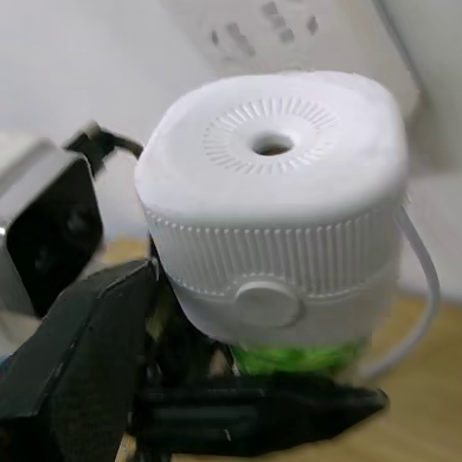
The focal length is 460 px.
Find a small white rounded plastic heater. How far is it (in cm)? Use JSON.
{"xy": [270, 178], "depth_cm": 8.7}
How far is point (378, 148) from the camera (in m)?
0.087
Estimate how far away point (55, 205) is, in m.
0.136
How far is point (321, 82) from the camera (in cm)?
10.9
